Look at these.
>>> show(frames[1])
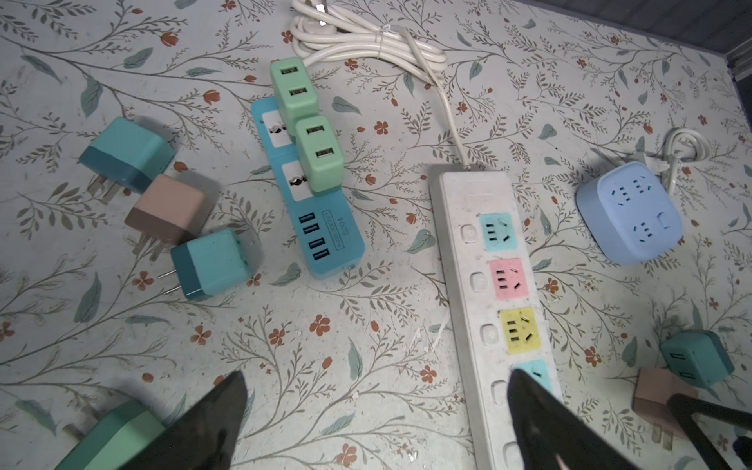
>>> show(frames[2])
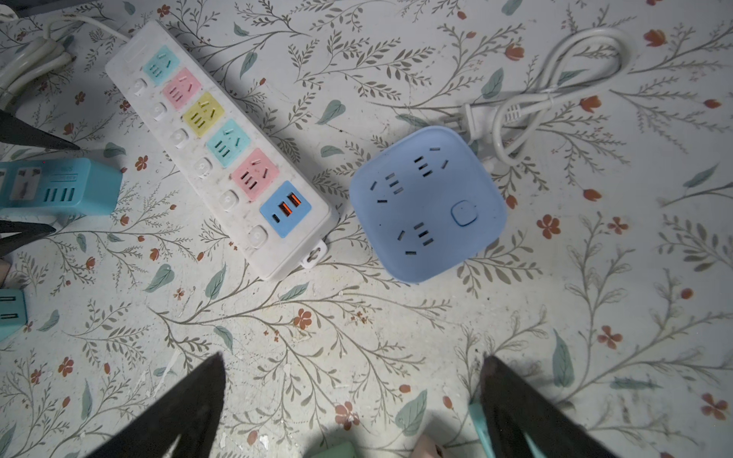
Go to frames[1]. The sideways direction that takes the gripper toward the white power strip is right.
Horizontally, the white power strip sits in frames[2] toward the left.
